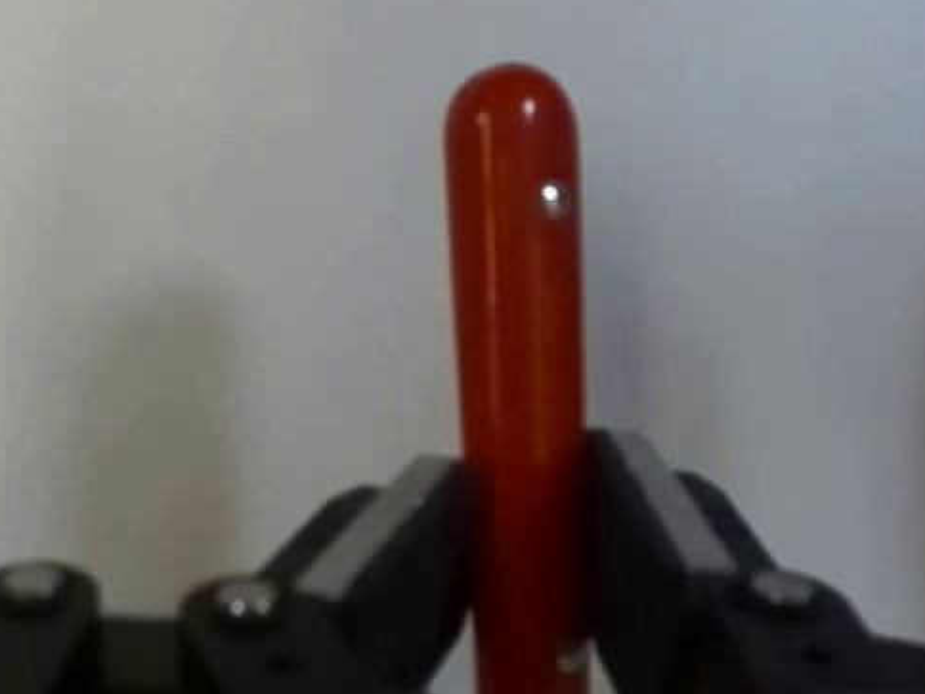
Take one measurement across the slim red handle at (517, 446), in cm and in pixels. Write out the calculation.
True size: about 1.4 cm
Opposite edges: (464, 448), (583, 445)
Size in pixels = sqrt((583 - 464)^2 + (448 - 445)^2) = 119 px
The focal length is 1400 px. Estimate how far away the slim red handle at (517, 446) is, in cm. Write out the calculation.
Depth = focal length * true size / size in pixels = 1400 * 1.4 / 119 = 16.5 cm
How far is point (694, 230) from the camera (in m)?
0.214
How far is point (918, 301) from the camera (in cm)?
21.8
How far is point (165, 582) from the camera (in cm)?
20.2
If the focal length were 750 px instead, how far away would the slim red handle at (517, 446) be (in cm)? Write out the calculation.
Depth = focal length * true size / size in pixels = 750 * 1.4 / 119 = 8.8 cm
